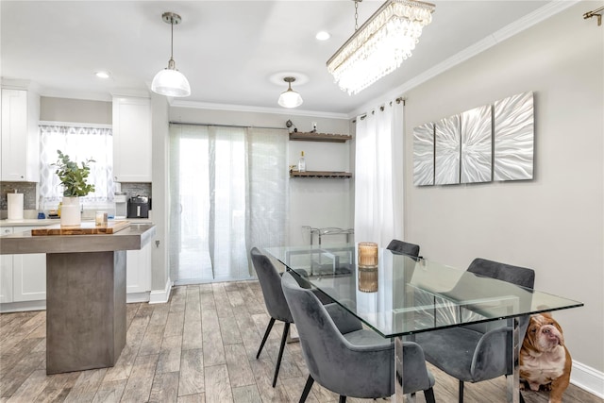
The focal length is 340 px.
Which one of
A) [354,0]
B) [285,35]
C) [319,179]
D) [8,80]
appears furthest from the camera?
[319,179]

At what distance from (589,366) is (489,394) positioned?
2.23 ft

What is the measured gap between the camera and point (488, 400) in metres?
2.04

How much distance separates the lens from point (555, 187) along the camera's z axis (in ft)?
7.52

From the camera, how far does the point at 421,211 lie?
11.8 feet

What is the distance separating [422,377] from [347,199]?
13.1 feet

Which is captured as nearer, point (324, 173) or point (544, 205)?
point (544, 205)

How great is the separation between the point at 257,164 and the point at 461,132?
277cm

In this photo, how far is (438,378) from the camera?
2287 mm

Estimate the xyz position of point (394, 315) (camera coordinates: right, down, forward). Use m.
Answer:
(0.38, 0.47, 1.39)

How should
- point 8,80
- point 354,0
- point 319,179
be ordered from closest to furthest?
1. point 354,0
2. point 8,80
3. point 319,179

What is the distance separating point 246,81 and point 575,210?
3.22m

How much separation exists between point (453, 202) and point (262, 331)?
213 cm

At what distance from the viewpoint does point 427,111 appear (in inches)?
137

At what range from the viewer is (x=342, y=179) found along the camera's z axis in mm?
5309

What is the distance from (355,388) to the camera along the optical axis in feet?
4.46

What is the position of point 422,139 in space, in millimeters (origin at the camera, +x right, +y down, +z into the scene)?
(1250, -647, 3502)

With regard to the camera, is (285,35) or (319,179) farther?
(319,179)

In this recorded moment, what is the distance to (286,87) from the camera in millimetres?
3984

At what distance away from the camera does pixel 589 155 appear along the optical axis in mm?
2109

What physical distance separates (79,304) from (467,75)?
11.7 ft

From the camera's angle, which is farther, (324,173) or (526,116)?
(324,173)

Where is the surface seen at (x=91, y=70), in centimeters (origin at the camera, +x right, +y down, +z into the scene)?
(-217, -135, 347)
